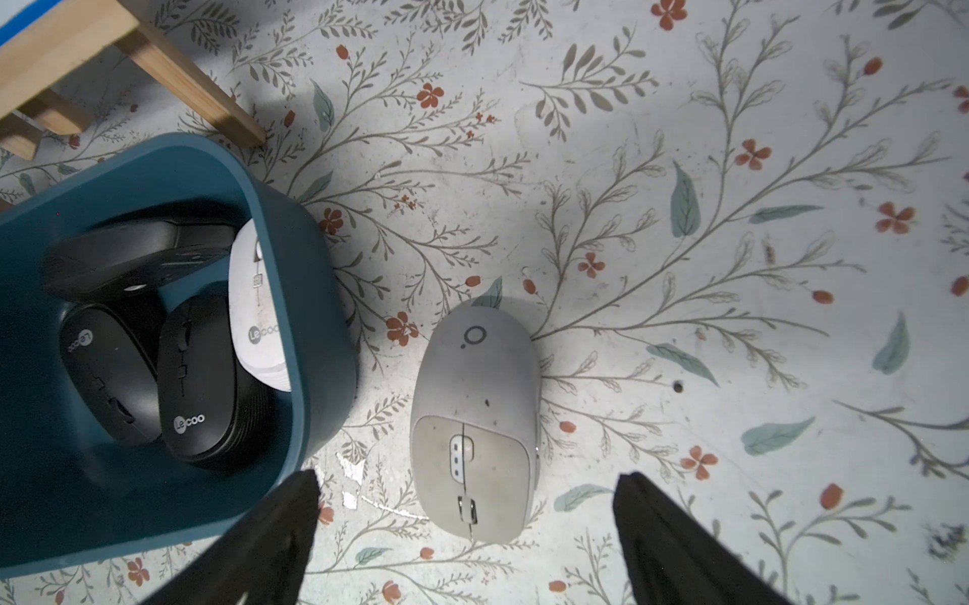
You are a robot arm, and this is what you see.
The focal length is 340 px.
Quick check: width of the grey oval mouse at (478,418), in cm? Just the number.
6.1

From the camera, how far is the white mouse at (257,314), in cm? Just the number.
17.8

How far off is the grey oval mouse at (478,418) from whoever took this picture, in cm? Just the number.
14.9

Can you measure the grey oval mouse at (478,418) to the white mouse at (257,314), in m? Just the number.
0.126

